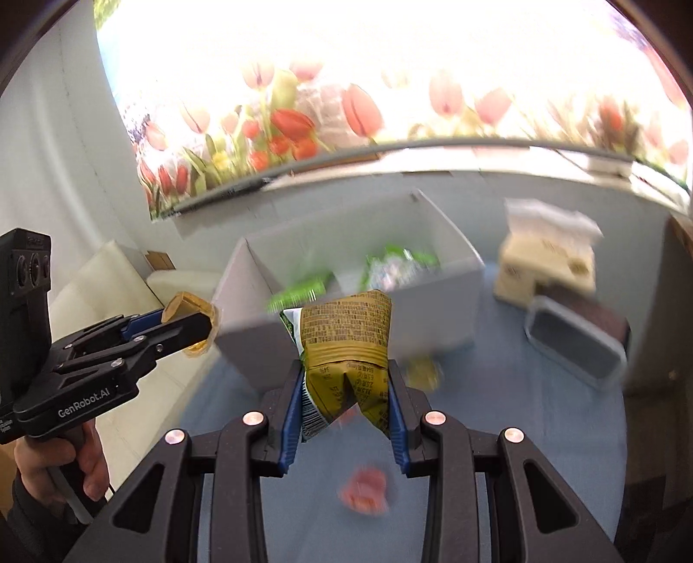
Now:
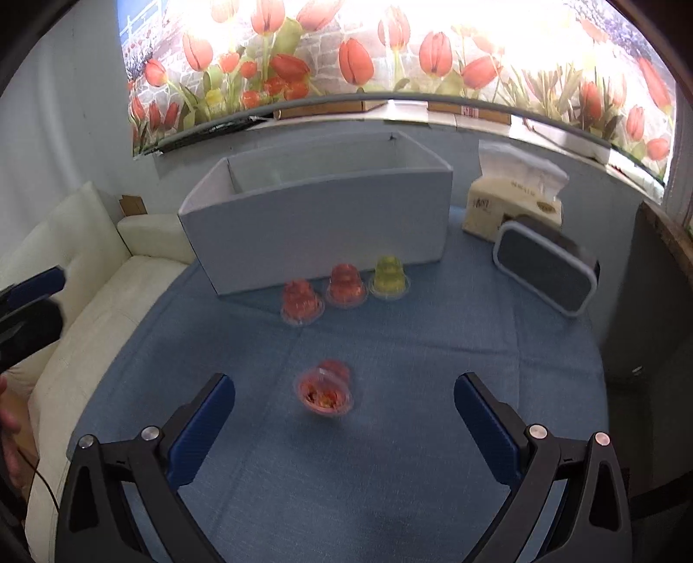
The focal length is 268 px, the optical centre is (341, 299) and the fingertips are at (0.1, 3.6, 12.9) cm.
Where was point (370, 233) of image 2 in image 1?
[404, 332]
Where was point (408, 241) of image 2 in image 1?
[441, 332]
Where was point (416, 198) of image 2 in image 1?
[448, 295]
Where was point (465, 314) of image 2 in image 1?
[496, 402]
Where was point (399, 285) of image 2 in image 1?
[432, 380]
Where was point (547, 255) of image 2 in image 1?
[578, 334]
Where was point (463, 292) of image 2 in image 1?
[495, 378]
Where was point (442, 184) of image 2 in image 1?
[474, 281]
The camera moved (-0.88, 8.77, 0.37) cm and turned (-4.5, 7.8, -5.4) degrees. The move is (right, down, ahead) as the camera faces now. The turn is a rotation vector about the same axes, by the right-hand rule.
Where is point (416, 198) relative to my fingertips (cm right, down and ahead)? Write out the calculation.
Same point in image 1: (448, 295)
Lens distortion: too large to triangulate
Depth ≈ 24.9 cm
Right of the camera ≈ 7.5 cm
Down from the camera ≈ -10.2 cm
Offset = (right, down, depth) − fingertips = (7.5, -10.2, 24.9) − (0.1, 3.6, 12.9) = (7.4, -13.8, 12.0) cm
Between the fingers? no
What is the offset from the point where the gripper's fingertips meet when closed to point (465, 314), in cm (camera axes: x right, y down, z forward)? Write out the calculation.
Same point in image 1: (496, 402)
Lens distortion: too large to triangulate
Depth ≈ 25.4 cm
Right of the camera ≈ 12.7 cm
Down from the camera ≈ 1.5 cm
Offset = (right, down, depth) − fingertips = (12.7, 1.5, 25.4) − (0.1, 3.6, 12.9) = (12.6, -2.1, 12.5) cm
Between the fingers? no
